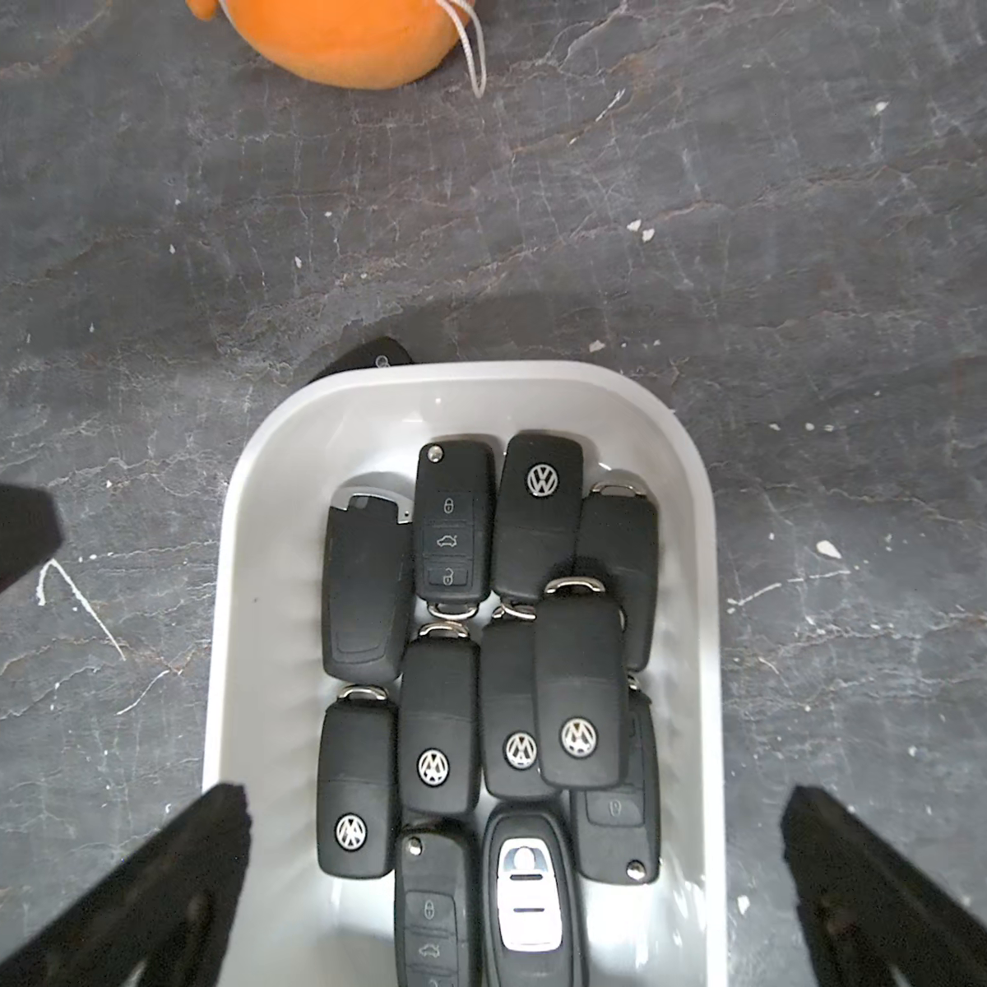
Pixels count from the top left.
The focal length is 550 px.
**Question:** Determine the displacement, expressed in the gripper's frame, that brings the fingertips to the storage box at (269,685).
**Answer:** 9.8 cm left, 6.7 cm down and 9.5 cm forward

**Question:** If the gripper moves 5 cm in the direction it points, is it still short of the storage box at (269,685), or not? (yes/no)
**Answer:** yes

